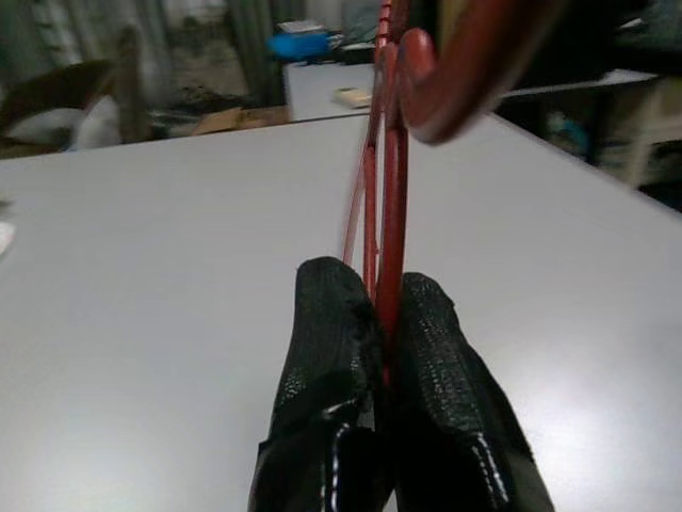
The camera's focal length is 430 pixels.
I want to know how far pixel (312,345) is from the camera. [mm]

67

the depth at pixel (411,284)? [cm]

8

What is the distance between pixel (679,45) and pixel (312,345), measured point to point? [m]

1.03

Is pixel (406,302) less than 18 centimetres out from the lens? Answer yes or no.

yes

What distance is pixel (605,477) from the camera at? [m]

0.20

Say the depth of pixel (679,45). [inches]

31

